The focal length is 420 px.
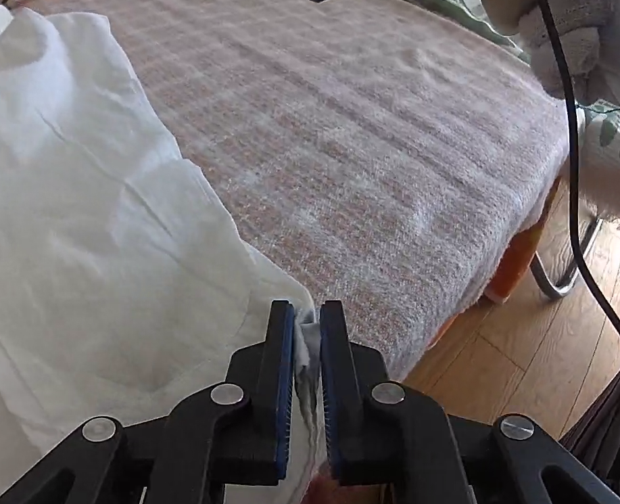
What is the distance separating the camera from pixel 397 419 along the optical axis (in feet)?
0.244

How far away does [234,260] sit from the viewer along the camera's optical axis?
0.533 ft

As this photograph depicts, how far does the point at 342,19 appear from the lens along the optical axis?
0.438m

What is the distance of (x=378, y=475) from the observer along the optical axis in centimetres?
7.0

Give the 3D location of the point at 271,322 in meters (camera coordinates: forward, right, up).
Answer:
(0.113, -0.011, -0.019)

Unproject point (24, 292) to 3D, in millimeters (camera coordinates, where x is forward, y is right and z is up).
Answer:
(134, -111, -19)

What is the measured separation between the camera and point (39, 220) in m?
0.159

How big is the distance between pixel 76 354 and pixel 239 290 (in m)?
0.067

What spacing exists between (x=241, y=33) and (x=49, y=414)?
0.368 meters

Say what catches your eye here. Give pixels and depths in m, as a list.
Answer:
- garment [44, 176]: 0.175 m

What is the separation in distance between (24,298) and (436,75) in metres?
0.384

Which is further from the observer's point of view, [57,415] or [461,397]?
[461,397]

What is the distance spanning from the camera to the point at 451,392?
0.576 m

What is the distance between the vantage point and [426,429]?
70 millimetres

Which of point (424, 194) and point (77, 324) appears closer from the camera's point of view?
point (77, 324)

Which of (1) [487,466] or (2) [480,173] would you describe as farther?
(2) [480,173]

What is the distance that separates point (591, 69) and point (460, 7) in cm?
50.8

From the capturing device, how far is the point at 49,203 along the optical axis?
0.166 m
